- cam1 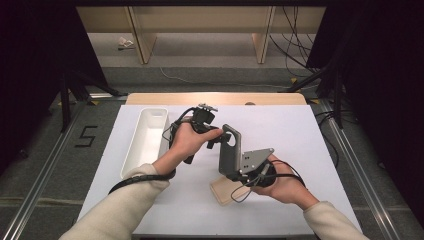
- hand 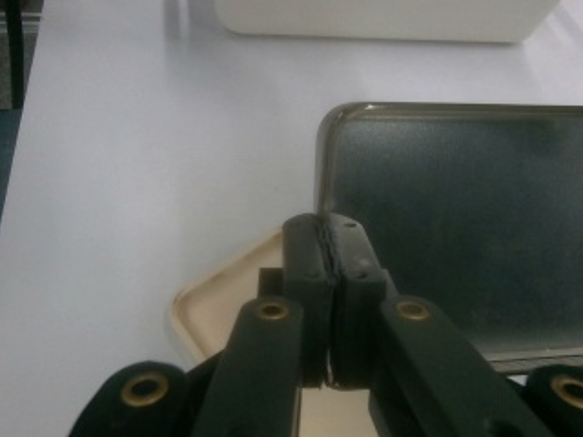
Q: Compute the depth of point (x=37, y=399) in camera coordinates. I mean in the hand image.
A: 6.4 inches.
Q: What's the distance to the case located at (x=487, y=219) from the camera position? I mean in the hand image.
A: 4.2 inches.
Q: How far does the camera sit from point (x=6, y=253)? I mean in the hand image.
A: 7.4 inches.
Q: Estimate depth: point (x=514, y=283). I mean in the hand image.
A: 4.2 inches.
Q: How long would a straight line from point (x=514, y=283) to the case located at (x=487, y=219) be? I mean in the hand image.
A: 0.8 inches.
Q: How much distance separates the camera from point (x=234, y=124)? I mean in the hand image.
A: 9.8 inches.
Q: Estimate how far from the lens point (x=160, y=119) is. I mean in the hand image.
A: 9.5 inches.
